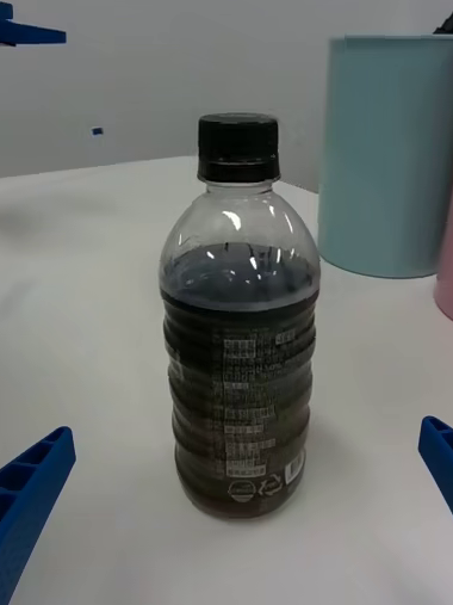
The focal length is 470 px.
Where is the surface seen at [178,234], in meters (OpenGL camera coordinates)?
(-0.019, 0.027, -0.188)

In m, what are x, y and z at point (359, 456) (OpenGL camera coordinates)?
(0.076, -0.088, -0.265)

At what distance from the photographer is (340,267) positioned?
1.650 ft

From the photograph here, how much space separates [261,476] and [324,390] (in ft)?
0.392

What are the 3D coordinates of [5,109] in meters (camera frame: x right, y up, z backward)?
(-0.624, 0.547, -1.335)

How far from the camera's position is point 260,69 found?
5.425 ft

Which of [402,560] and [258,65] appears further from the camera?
[258,65]

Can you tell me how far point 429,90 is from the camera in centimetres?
39.3

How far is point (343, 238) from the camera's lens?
486 mm

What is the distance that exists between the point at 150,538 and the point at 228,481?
48 millimetres

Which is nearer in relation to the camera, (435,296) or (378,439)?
(378,439)

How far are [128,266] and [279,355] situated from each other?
0.351 m

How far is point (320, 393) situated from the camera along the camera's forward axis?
1.038 ft

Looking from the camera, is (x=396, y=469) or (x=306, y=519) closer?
(x=306, y=519)

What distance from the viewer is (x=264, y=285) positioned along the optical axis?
0.572ft

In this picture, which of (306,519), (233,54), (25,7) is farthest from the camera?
(233,54)

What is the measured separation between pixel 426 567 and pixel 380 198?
330 millimetres

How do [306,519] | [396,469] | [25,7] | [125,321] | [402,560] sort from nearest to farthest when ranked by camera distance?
[402,560] < [306,519] < [396,469] < [125,321] < [25,7]

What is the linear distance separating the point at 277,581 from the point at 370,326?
240 mm

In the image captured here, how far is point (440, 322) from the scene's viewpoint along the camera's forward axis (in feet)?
1.306

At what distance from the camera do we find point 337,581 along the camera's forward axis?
201 mm

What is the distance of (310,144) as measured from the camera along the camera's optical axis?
1899mm

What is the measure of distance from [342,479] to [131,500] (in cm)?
11.2
